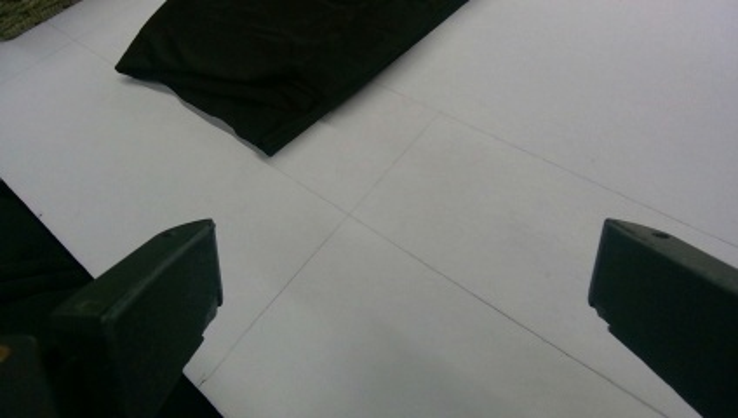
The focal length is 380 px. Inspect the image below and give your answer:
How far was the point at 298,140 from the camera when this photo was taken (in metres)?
0.24

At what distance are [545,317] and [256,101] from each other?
0.21m

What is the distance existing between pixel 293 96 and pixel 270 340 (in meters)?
0.15

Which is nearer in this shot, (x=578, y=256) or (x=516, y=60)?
(x=578, y=256)

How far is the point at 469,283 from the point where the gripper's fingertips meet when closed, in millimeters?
87

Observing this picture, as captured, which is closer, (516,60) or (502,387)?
(502,387)

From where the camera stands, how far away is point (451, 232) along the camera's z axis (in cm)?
19.8

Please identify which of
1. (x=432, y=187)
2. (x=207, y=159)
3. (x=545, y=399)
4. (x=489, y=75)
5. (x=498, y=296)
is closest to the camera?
(x=545, y=399)

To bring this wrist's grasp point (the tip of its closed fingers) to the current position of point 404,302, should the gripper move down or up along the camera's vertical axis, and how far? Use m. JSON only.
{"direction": "down", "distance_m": 0.038}

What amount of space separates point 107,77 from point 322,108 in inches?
7.12

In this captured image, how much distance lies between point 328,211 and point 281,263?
0.04m

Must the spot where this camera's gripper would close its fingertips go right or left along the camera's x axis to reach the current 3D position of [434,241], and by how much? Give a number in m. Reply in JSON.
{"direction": "right", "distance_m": 0.025}

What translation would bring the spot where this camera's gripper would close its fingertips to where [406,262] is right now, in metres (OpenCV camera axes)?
(0.010, 0.021, 0.079)

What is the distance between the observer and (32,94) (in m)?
0.28

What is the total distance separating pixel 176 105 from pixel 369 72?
13.8 cm

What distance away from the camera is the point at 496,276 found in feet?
0.60

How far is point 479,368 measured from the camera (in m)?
0.16

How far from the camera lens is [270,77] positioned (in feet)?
0.83

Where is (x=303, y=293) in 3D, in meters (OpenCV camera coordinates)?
(-0.032, 0.042, 0.187)

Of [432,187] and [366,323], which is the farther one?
[432,187]

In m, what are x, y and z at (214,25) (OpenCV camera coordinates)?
(-0.120, -0.143, 0.293)

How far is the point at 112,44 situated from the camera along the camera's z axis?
1.021 ft

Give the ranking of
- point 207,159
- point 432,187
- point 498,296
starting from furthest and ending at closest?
point 207,159 > point 432,187 > point 498,296

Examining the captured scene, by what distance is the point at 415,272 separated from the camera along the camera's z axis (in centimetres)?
18.8

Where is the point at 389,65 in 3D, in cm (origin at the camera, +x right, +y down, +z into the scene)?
(1.5, -10.2, 27.0)

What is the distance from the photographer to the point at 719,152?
0.695 feet

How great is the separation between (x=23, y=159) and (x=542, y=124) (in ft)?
1.11
